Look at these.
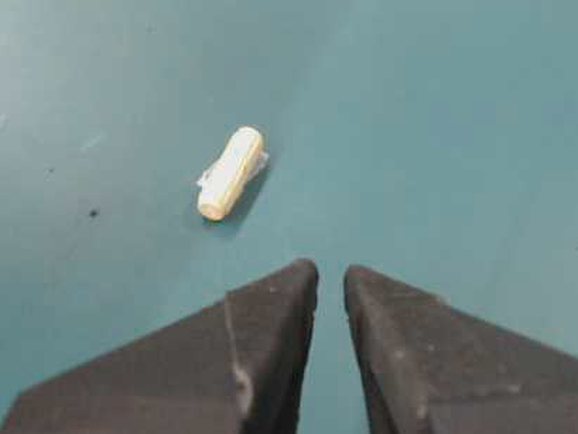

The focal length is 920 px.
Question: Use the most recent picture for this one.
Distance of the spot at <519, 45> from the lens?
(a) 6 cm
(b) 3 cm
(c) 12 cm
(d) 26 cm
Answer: d

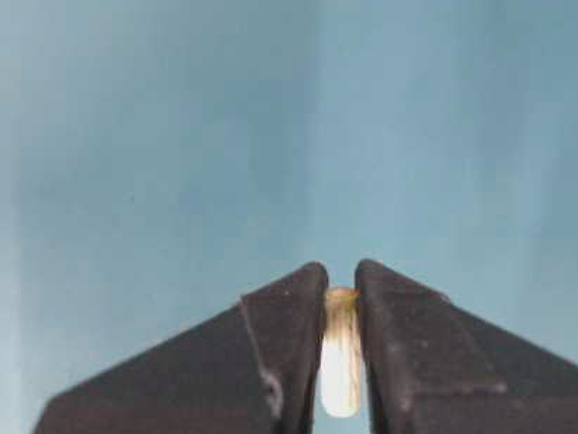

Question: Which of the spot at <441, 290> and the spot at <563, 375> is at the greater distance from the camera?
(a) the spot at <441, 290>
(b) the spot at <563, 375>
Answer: a

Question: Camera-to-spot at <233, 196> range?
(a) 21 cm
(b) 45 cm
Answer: a

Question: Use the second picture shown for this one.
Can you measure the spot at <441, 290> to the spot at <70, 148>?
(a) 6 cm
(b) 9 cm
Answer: b

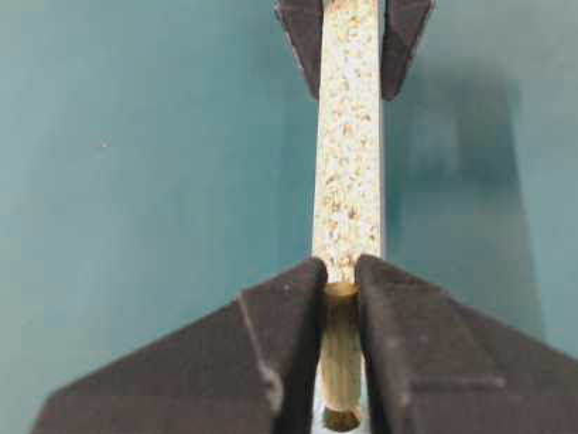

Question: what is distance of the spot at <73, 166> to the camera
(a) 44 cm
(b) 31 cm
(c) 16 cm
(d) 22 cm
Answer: b

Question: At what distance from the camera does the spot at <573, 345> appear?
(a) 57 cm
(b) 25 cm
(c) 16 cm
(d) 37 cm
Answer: b

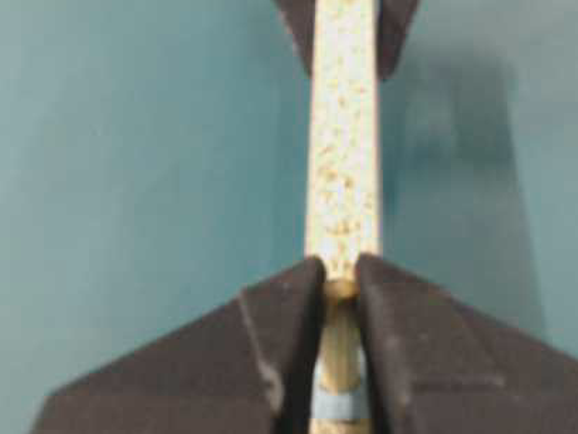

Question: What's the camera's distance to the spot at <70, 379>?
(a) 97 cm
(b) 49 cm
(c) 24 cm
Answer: c

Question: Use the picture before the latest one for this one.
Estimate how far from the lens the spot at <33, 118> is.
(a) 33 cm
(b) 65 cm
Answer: a

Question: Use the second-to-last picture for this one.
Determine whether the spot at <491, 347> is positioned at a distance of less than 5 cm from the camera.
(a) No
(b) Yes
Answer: a

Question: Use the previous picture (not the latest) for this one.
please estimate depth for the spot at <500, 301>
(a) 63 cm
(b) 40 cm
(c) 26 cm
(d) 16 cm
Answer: c

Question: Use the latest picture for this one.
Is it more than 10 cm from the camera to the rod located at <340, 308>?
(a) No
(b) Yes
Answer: b

